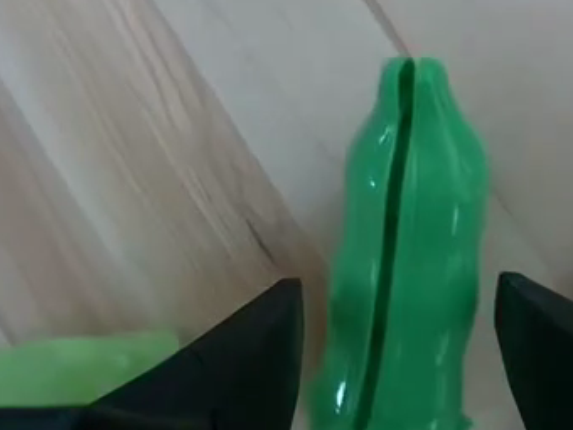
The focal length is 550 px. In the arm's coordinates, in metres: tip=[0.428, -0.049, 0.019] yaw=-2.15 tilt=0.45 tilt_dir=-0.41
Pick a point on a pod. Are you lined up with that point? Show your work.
Pod: at (395, 267)
Spot straight below the gripper: (396, 299)
Offset right in the picture ≈ 0.001 m
Offset up in the picture ≈ 0.006 m
Picture right, in the arm's axes = (cos(yaw), sin(yaw)) = (cos(-2.15), sin(-2.15)) = (-0.547, -0.837)
Picture up, in the arm's axes = (-sin(yaw), cos(yaw)) = (0.837, -0.547)
Move = offset right × picture right + offset up × picture up = 0.001 × (-0.547, -0.837) + 0.006 × (0.837, -0.547) = (0.004, -0.004) m
New position = tip + move = (0.428, -0.049) + (0.004, -0.004) = (0.432, -0.053) m
Distance to move = √(0.004² + (-0.004)²) = 0.006 m
Lined up (within 0.02 m)? 0.006 < 0.02, so yes
